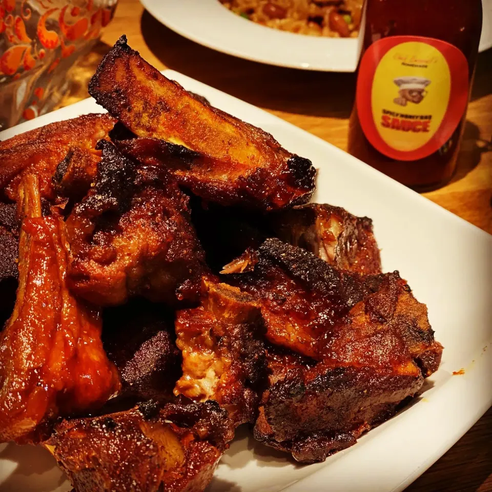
The additional distance from the camera to the bottle label at (411, 95), beyond the bbq pork rib at (198, 137), is 0.090 metres.
Relative to the camera, the point at (185, 160) sits at a depth of 0.309 metres.
The point at (462, 421) has a depth from the camera of 0.288 metres.
From where the picture was taken, the point at (222, 347) is about 0.287 metres away.
Seen from the camera, the point at (52, 293) lies at a depth of 0.279 metres.
The bbq pork rib at (198, 137) and the bottle label at (411, 95) are 0.134 metres apart.
distance from the point at (185, 160) to the point at (462, 421) is roughly 0.131 metres
